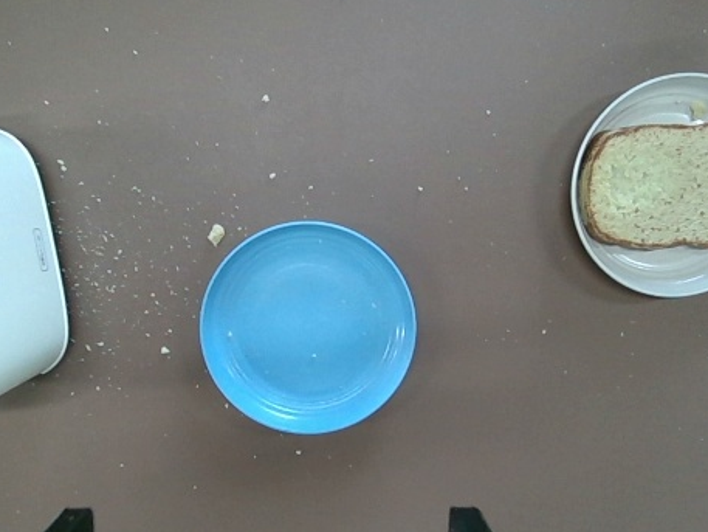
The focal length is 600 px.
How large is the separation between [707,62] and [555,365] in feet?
1.008

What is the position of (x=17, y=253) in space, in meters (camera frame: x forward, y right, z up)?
(0.460, -0.268, 0.010)

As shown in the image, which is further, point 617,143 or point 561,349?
point 561,349

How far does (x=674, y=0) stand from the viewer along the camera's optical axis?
1.858ft

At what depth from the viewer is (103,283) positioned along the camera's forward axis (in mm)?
551

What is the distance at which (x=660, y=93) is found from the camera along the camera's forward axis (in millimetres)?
563

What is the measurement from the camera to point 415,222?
56.7cm

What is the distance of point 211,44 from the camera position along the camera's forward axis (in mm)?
540

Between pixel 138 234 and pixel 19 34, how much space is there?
0.677 ft

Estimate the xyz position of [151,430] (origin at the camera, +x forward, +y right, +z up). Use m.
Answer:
(0.567, -0.199, -0.161)

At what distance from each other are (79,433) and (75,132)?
287 mm

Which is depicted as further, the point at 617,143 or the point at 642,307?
the point at 642,307

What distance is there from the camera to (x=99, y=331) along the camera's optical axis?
1.818 feet

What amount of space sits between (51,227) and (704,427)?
65.8cm

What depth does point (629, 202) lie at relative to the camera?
0.557 m

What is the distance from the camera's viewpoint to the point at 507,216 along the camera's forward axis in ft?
1.879

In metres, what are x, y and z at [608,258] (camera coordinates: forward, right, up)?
(0.569, 0.233, 0.006)

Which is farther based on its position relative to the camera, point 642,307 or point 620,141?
point 642,307

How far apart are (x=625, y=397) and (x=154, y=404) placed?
1.504 feet

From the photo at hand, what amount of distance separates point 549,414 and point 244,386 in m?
0.298

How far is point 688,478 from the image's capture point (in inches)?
23.95
